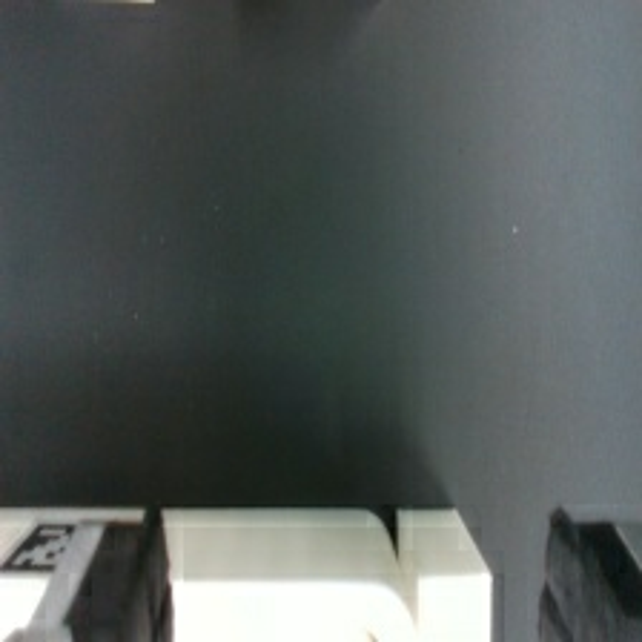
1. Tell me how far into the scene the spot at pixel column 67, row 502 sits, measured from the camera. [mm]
150 mm.
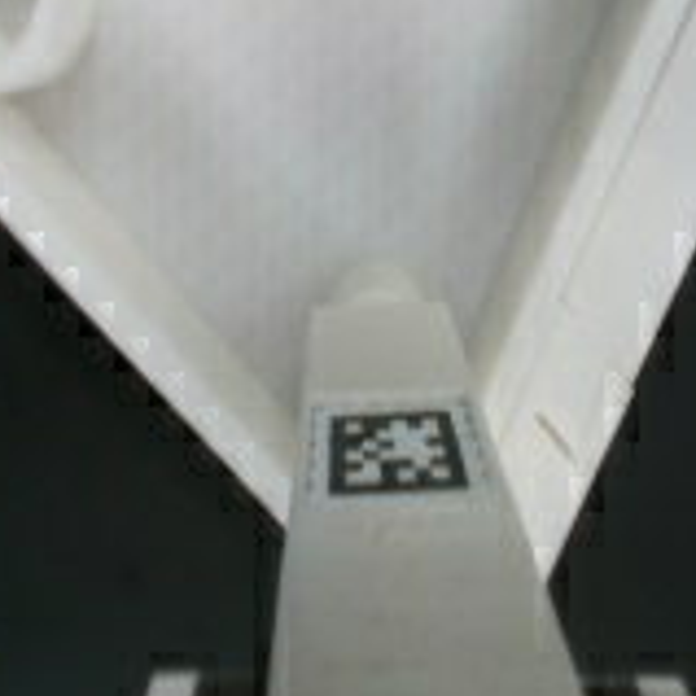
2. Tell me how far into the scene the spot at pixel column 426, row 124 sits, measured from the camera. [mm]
178 mm.
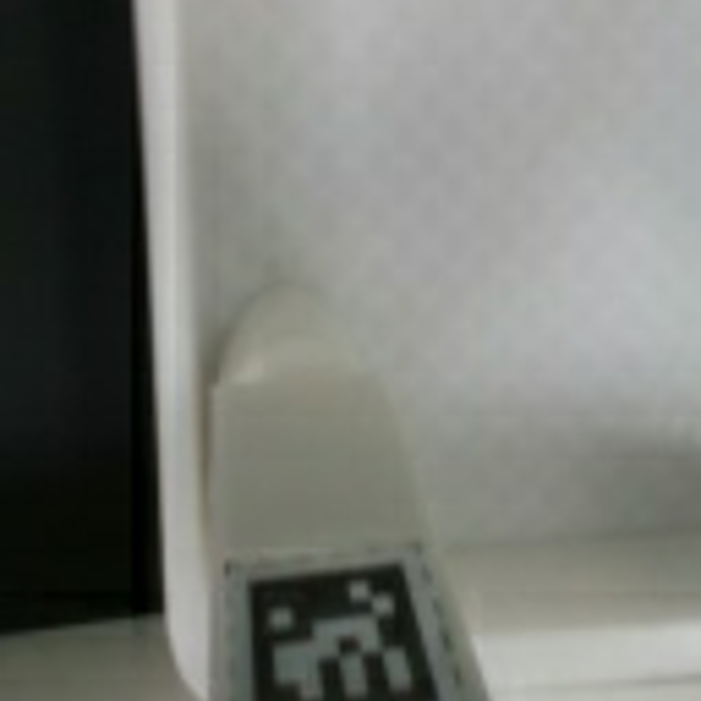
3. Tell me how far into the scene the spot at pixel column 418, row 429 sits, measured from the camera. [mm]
193 mm.
